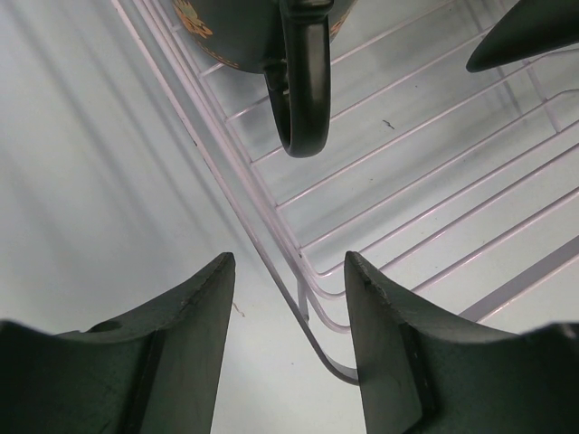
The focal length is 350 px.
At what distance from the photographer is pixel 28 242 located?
0.670ft

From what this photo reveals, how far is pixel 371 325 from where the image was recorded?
10.2 centimetres

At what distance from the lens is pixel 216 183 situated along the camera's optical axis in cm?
21.8

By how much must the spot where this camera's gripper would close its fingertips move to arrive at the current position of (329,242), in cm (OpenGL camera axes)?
(2.6, 0.3, -8.1)

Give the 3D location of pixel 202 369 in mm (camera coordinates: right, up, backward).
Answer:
(-25, -42, -98)

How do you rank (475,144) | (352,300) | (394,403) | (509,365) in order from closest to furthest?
(509,365) → (394,403) → (352,300) → (475,144)

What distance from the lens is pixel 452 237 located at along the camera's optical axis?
24.3 cm

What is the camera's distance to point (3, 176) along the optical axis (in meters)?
0.200

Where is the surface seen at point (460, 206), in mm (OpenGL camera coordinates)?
(115, 9, -242)

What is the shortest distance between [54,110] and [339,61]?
171 mm

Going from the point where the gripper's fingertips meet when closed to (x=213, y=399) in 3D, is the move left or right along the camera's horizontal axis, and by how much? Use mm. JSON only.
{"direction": "left", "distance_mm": 24}

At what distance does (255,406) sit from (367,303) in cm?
16.8

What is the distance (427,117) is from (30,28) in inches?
9.51

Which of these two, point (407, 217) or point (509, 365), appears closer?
point (509, 365)

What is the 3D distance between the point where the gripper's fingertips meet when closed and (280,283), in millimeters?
72

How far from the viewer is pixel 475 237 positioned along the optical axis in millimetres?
245

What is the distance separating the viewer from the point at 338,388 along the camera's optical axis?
24.0 centimetres

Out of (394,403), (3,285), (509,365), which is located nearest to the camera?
(509,365)

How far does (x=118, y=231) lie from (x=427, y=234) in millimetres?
198

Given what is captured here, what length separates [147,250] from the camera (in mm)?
215

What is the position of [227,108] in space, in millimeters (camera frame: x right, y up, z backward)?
(-40, 68, -214)

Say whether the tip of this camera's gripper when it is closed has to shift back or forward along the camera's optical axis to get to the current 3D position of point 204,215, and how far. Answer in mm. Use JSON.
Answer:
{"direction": "forward", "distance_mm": 68}

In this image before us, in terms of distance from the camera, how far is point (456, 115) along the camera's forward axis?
235 millimetres

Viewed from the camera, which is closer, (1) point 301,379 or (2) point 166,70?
(2) point 166,70

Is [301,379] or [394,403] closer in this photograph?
[394,403]

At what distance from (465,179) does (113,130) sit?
0.227 metres

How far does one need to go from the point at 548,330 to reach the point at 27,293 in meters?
0.252
